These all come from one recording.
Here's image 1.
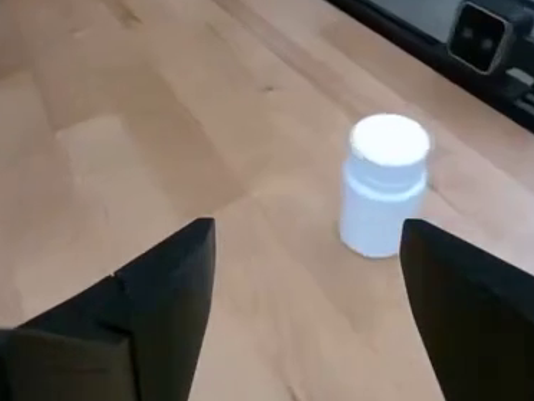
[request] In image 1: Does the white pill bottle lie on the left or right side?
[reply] right
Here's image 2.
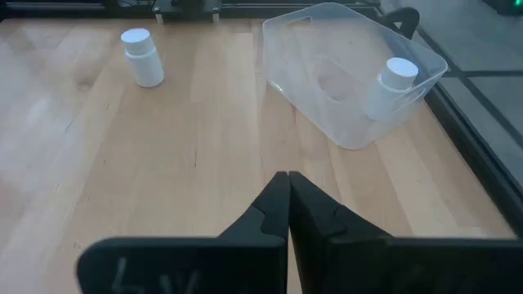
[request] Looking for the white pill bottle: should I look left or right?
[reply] left
